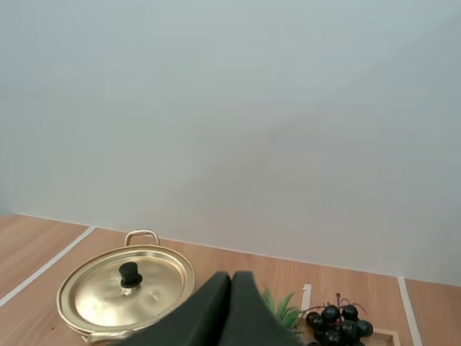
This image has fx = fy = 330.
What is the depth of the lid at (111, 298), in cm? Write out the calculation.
Real size ~ 16.6 cm
Endpoints: (71, 326), (178, 253)
Apparent size = sqrt((178 - 71)**2 + (326 - 253)**2) = 130 px
Depth = focal length * real size / apparent size = 330 * 16.6 / 130 = 42.1 cm
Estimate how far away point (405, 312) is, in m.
0.520
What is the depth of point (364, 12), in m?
0.414
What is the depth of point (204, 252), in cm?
62.8
